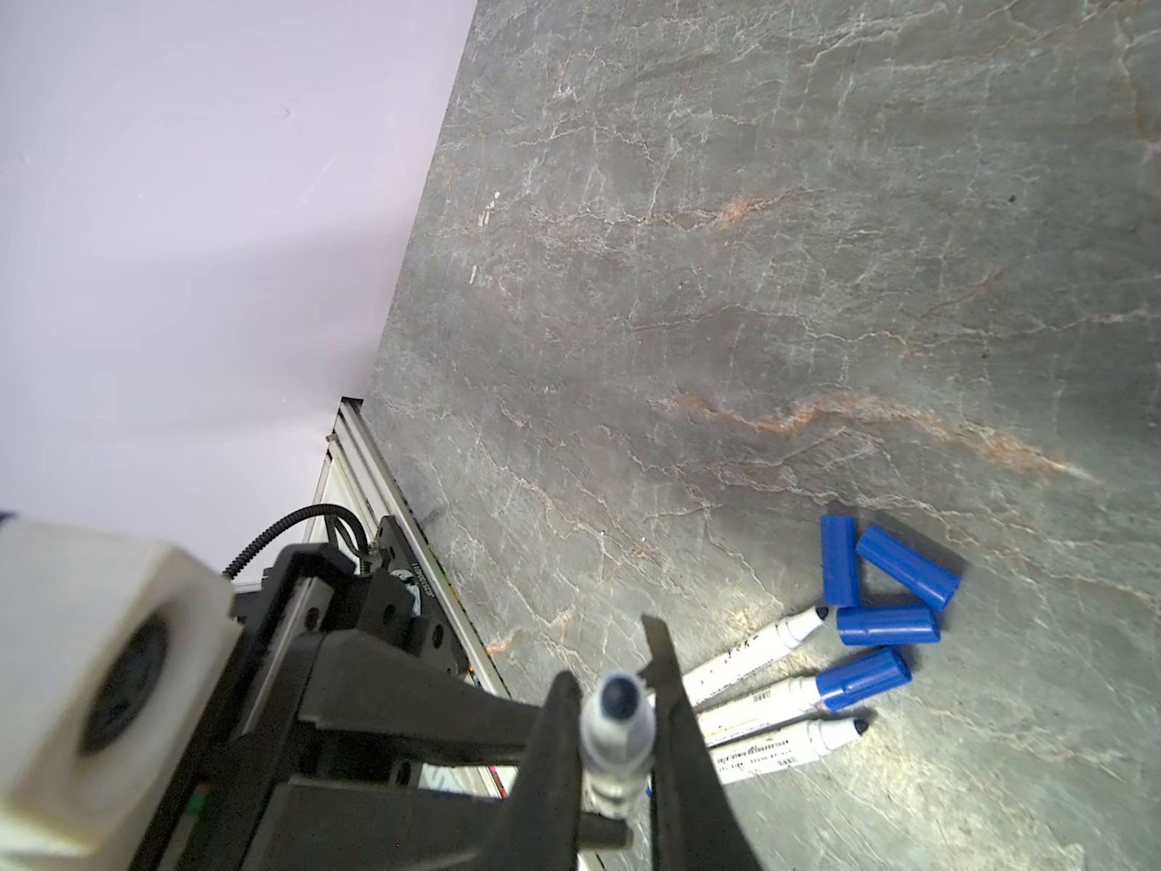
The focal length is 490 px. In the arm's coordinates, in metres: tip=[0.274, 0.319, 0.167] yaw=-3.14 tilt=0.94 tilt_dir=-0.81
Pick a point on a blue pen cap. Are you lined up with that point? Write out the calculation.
Blue pen cap: pixel (838, 528)
Going straight down, the gripper lands at: (851, 595)
Offset right in the image ≈ -0.003 m
Offset up in the image ≈ 0.025 m
Image right, in the arm's axes = (cos(yaw), sin(yaw)) = (cos(-3.14), sin(-3.14)) = (-1.000, -0.002)
Image up, in the arm's axes = (-sin(yaw), cos(yaw)) = (0.002, -1.000)
Move = offset right × image right + offset up × image up = -0.003 × (-1.000, -0.002) + 0.025 × (0.002, -1.000) = (0.003, -0.025) m
Goal = tip + move = (0.274, 0.319) + (0.003, -0.025) = (0.277, 0.294) m
Length of the move = √(0.003² + (-0.025)²) = 0.025 m
Lined up (within 0.02 m)? 0.025 ≥ 0.02, so no
